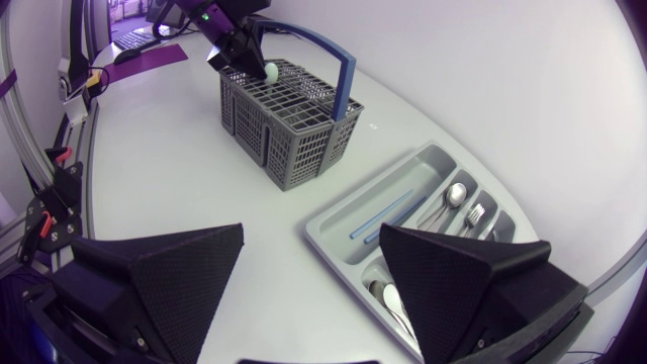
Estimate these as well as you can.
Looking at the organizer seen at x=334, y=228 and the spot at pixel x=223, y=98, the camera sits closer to the organizer seen at x=334, y=228.
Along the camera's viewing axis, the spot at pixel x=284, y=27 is twenty-nine centimetres out.
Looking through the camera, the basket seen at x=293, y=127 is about twenty-eight centimetres away.
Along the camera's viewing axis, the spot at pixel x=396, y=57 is sixty-eight centimetres out.
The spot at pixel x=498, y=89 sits forty-six centimetres from the camera.
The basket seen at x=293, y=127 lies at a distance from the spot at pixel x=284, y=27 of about sixteen centimetres.
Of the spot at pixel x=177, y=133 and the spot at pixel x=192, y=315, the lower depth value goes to the spot at pixel x=192, y=315.
